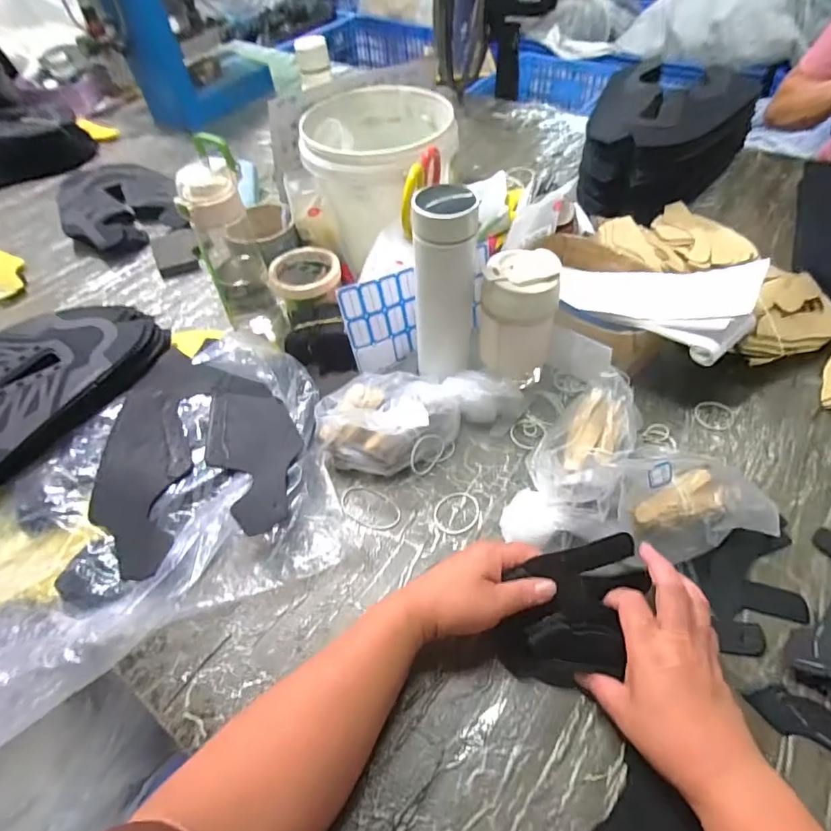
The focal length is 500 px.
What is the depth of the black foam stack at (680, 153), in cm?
84.5
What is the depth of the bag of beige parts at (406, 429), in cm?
56.6
